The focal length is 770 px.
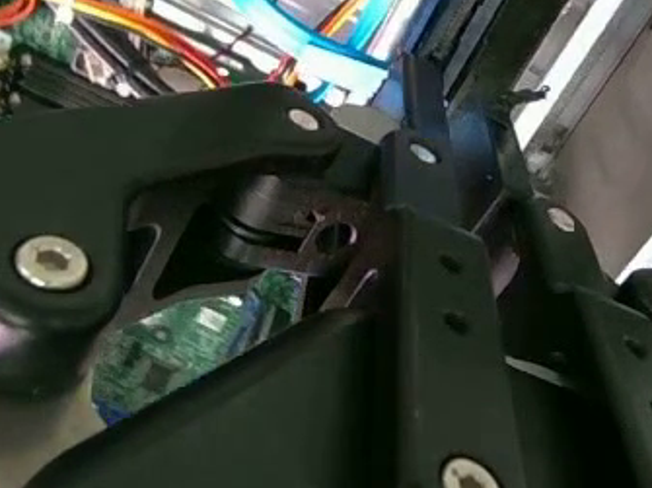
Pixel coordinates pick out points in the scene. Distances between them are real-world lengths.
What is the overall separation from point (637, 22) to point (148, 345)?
0.294 m

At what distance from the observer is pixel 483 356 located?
3.13 inches

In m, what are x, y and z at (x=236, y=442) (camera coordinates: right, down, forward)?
(-0.008, 0.017, 0.069)

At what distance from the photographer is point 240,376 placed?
75 millimetres

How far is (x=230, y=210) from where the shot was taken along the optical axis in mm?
106

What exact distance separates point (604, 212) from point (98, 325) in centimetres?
23.0

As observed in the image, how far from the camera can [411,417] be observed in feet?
0.227

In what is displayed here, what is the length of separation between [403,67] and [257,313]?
249 millimetres

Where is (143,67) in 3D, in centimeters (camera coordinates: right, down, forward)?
(-6.5, -6.3, 27.4)

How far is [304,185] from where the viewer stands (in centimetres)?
10.7

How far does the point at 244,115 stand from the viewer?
0.106m

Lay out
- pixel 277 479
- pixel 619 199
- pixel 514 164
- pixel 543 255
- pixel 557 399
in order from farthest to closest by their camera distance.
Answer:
pixel 619 199 > pixel 514 164 > pixel 543 255 > pixel 557 399 > pixel 277 479

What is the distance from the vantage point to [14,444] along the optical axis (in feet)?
0.229

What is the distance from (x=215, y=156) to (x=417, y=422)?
0.044 m

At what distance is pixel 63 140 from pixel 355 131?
4.9 cm

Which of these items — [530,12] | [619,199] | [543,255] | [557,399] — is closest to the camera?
[557,399]

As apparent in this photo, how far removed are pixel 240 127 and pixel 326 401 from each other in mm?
42

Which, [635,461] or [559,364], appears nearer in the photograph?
[635,461]

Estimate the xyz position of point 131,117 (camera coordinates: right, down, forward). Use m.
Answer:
(-0.024, -0.016, 0.095)

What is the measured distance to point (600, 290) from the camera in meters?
0.110

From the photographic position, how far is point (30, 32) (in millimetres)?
339
